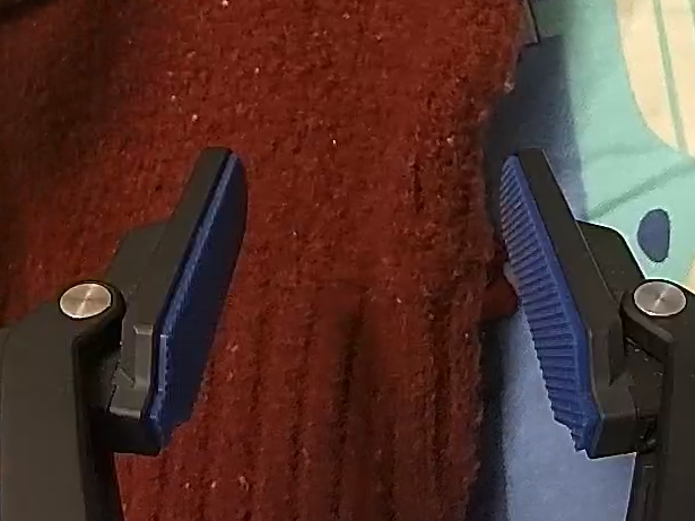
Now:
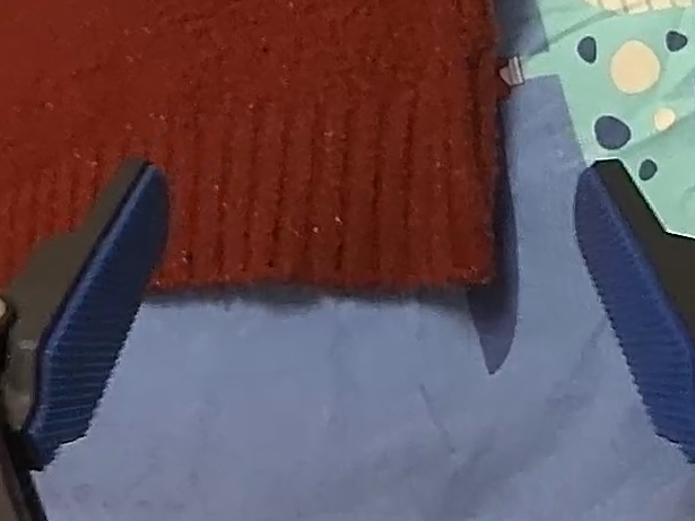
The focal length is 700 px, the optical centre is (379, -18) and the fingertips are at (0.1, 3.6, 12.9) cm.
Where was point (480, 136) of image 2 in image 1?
[452, 396]
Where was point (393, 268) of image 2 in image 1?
out of view
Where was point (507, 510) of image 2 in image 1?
out of view
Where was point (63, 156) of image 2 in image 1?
out of view
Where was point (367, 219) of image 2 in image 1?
[282, 488]
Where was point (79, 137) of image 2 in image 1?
out of view
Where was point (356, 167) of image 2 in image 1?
[269, 409]
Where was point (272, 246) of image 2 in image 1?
[158, 496]
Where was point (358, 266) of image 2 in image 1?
out of view
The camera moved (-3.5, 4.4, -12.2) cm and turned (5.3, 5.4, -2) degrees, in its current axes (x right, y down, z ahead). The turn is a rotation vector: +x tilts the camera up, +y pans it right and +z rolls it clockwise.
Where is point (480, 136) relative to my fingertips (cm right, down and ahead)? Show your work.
Match in image 1: (452, 396)
Lens distortion: too large to triangulate
Estimated depth ≈ 23.5 cm
Right of the camera ≈ 3.5 cm
Down from the camera ≈ 5.3 cm
Offset = (right, down, depth) − fingertips = (3.5, 5.3, 23.5) − (0.1, 3.6, 12.9) = (3.4, 1.7, 10.6) cm
Between the fingers? no
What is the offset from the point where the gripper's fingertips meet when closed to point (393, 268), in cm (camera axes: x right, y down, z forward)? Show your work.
Match in image 1: out of view, so can't triangulate
Estimated depth ≈ 22.7 cm
Right of the camera ≈ 0.5 cm
Down from the camera ≈ 9.8 cm
Offset = (right, down, depth) − fingertips = (0.5, 9.8, 22.7) − (0.1, 3.6, 12.9) = (0.4, 6.2, 9.8) cm
Between the fingers? no
